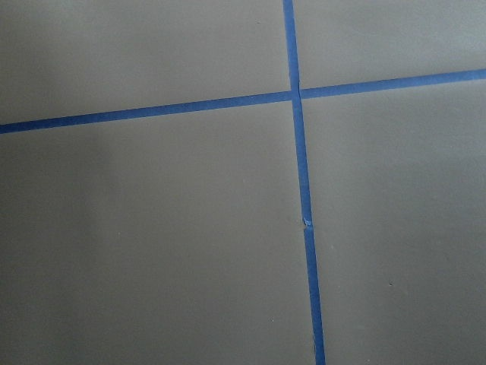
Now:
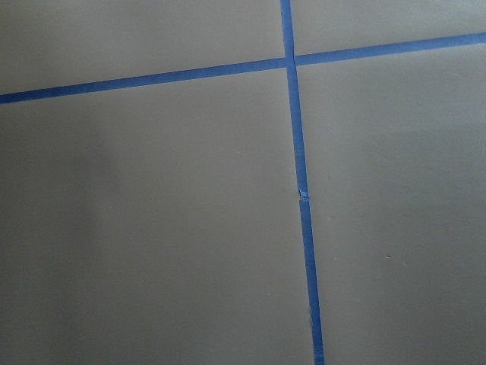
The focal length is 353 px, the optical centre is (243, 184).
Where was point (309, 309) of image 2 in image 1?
[313, 335]
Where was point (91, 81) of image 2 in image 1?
[102, 111]
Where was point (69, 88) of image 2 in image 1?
[81, 117]
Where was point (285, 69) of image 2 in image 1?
[290, 102]
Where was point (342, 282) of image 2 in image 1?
[345, 309]
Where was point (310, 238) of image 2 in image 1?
[315, 266]
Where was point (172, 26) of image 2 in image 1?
[182, 60]
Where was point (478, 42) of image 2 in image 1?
[477, 78]
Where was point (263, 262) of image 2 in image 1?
[268, 289]
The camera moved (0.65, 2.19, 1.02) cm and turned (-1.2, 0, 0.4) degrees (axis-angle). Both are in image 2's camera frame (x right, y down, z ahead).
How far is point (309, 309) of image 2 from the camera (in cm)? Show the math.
Same point in image 1: (313, 335)
Lens distortion: small
Corrected for the turn = (313, 335) rotated by (1.2, 0, -0.4) degrees = (313, 326)
Parallax in y = 326 − 309 = 17 px
Pixels from centre = 326 − 184 = 142 px
Depth = (focal length × move down − pixels from centre × move ahead) ÷ parallax = (353 × 2.19 − 142 × 1.02) ÷ 17 = (773.07 − 144.84) ÷ 17 = 628.23 ÷ 17 = 37.0 cm
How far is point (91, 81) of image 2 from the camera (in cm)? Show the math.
Same point in image 1: (102, 111)
Lens distortion: small
Corrected for the turn = (102, 111) rotated by (1.2, 0, -0.4) degrees = (101, 104)
Parallax in y = 104 − 81 = 23 px
Pixels from centre = 104 − 184 = -80 px
Depth = (focal length × move down − pixels from centre × move ahead) ÷ parallax = (353 × 2.19 − (-80) × 1.02) ÷ 23 = (773.07 − (-81.6)) ÷ 23 = 854.67 ÷ 23 = 37.2 cm
